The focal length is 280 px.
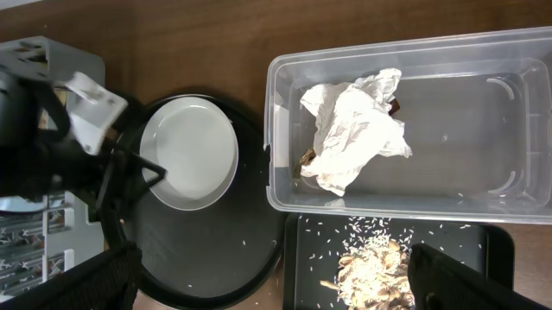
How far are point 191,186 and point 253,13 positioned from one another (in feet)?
1.01

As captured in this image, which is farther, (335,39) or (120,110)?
(335,39)

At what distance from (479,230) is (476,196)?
4.5 centimetres

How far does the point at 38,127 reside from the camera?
235 millimetres

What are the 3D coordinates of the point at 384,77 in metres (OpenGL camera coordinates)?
(0.138, 0.099, -0.355)

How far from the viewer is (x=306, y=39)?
43.6cm

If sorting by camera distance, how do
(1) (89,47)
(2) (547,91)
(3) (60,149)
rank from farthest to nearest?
1. (1) (89,47)
2. (2) (547,91)
3. (3) (60,149)

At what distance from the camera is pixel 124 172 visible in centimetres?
31.3

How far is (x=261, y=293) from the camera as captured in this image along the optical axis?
0.44 meters

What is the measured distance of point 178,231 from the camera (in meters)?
0.48

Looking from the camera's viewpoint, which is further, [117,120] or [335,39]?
[335,39]

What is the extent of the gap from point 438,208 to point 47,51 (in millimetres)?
621

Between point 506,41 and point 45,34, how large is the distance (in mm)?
802

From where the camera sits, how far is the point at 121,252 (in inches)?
3.29

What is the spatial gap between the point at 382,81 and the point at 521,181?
0.21 meters

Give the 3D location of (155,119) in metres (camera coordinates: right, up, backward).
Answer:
(-0.209, 0.062, -0.484)

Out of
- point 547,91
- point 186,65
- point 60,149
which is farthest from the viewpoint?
point 186,65

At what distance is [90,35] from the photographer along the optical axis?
556 mm

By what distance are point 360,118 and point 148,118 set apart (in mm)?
371

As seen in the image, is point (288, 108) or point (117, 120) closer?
point (117, 120)

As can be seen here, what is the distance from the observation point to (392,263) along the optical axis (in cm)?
38.6

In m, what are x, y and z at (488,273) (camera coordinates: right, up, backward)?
(0.272, -0.151, -0.358)

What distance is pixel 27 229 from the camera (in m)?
0.57
